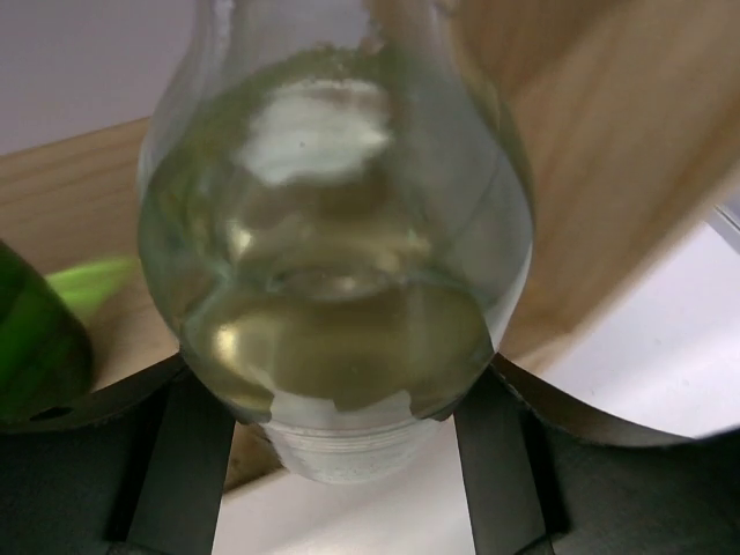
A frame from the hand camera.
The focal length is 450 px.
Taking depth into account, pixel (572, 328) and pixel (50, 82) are 0.303 m apart.
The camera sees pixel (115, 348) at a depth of 0.177 m.
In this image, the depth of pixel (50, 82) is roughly 0.254 m.
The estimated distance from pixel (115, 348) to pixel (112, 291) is 0.027 m.
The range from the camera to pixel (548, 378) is 0.392 m.
